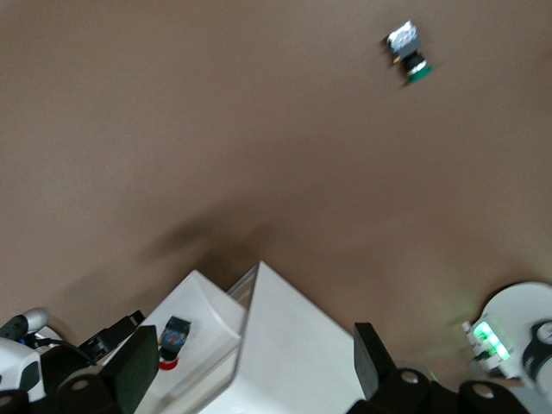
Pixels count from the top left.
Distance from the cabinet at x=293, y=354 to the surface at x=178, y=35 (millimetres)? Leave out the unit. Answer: 511
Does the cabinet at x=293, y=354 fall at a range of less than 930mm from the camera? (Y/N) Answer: Y
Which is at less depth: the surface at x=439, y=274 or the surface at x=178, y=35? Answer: surface at x=178, y=35
